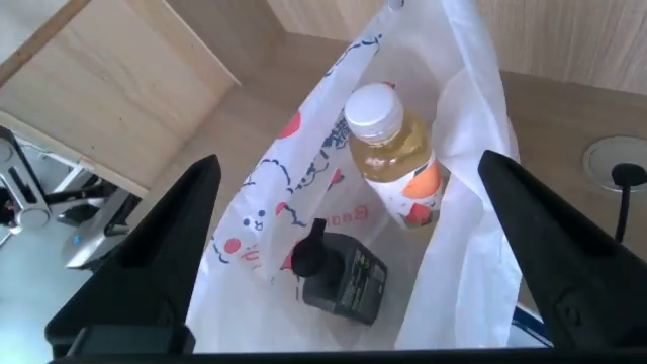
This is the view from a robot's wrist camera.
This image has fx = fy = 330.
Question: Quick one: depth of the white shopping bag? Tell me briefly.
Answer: Estimated at 25.8 cm.

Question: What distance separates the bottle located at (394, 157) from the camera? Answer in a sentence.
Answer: That's 24.3 cm.

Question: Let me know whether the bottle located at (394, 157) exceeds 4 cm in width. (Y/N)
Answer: Y.

